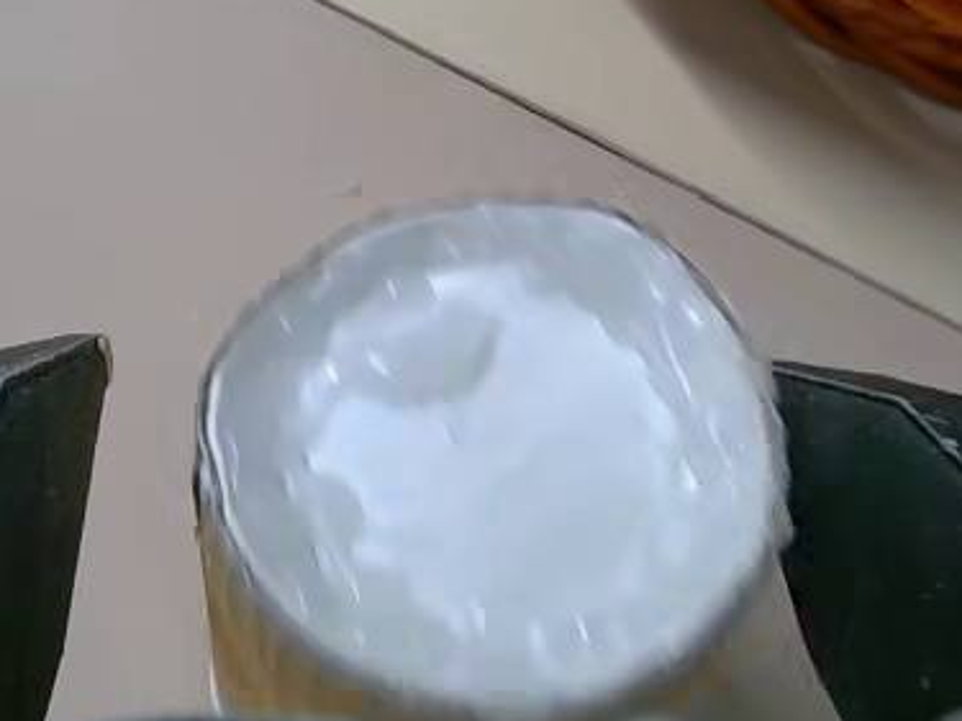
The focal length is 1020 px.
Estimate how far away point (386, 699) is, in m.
0.076
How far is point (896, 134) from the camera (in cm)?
22.0
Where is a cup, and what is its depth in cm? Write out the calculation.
Position in the image: (491, 450)
Endpoints: (199, 508), (781, 500)
Size in pixels = √((781 − 199)² + (508 − 500)²) = 582 px
Real size ≈ 5.0 cm
Depth = focal length × real size ÷ size in pixels = 1020 × 5.0 ÷ 582 = 8.8 cm
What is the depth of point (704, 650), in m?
0.080
